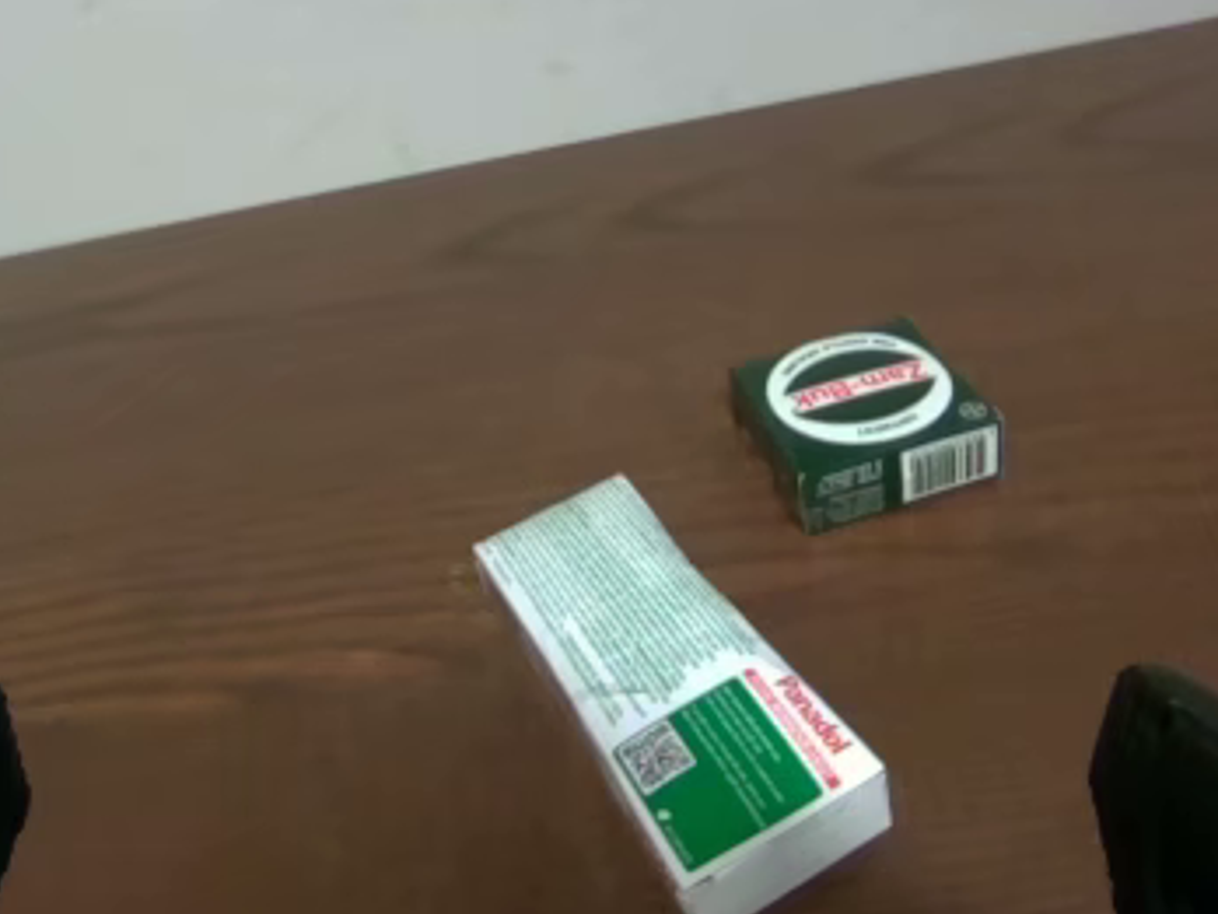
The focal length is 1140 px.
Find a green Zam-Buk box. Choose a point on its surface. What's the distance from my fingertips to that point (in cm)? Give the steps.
Where the fingertips would meet: pixel (518, 730), depth ≈ 9.5 cm
Green Zam-Buk box: pixel (876, 428), depth ≈ 33.5 cm
Forward = object depth - fingertip depth = 33.5 - 9.5 = 24.0 cm
Right of the fingertips ≈ 10.3 cm
Down from the fingertips ≈ -0.4 cm
Distance = √(forward² + right² + down²) = √(24.0² + 10.3² + (-0.4)²) = 26.1 cm
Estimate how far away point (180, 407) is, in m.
0.47
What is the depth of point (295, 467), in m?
0.42
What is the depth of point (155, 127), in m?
0.60
